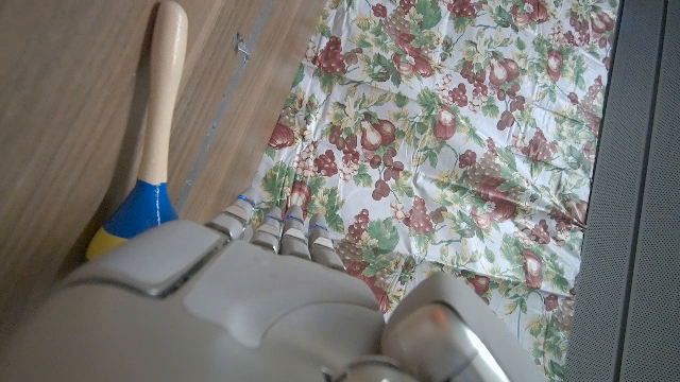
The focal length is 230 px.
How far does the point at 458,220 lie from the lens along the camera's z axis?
1.949 feet

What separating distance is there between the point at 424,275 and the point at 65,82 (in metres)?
0.593

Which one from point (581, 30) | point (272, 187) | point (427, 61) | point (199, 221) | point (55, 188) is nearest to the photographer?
point (55, 188)

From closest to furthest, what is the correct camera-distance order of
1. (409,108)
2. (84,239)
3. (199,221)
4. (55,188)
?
(55,188) < (84,239) < (199,221) < (409,108)

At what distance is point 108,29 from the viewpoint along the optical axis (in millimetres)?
118

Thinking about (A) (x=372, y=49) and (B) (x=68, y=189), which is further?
(A) (x=372, y=49)

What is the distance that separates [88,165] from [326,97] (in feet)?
1.625

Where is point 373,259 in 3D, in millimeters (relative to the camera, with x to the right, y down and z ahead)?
(86, 132, 535)

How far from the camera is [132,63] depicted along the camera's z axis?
136 mm

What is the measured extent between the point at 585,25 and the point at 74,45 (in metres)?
1.141

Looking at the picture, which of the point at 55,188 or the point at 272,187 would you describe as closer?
the point at 55,188

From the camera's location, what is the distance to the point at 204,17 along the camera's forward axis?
18.0 centimetres

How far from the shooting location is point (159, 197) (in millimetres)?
153

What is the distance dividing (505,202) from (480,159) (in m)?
0.132

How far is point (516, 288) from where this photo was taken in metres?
0.585

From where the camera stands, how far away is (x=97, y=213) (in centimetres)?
15.1

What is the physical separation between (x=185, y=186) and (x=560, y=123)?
0.918 meters

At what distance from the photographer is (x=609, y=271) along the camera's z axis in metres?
0.618

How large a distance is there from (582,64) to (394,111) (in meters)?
0.621

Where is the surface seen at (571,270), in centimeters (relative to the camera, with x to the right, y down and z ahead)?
(61.9, 17.8, 62.0)

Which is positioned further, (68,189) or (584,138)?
(584,138)

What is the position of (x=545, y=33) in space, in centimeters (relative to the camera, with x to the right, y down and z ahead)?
(61.3, -44.1, 68.8)

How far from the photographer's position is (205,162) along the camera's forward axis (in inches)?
10.51
